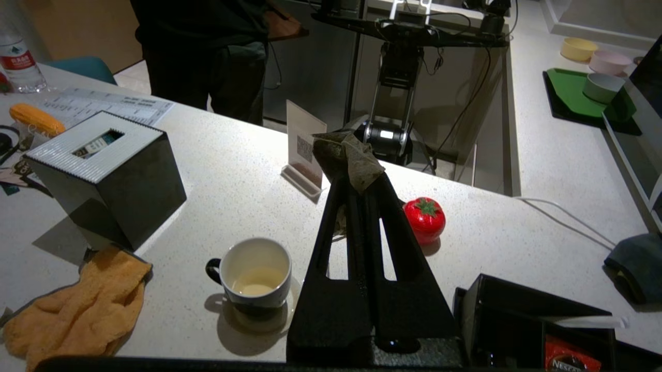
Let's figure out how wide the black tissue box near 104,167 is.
Roughly 20.5 cm.
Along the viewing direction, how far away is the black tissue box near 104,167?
Close to 45.5 cm.
